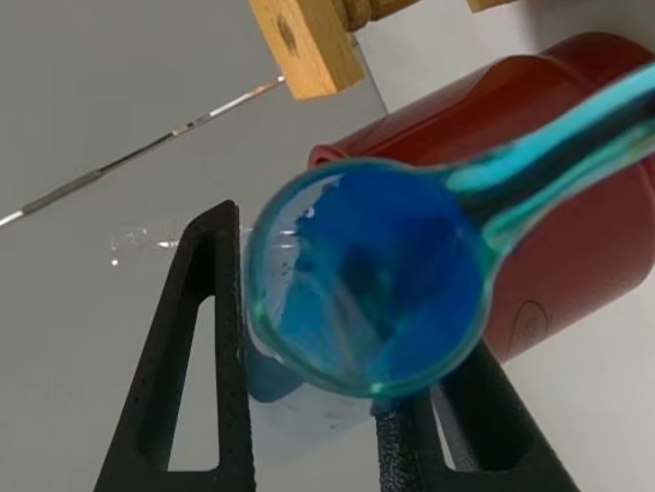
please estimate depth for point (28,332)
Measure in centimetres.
40

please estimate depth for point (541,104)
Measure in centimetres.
22

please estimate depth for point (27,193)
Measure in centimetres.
39

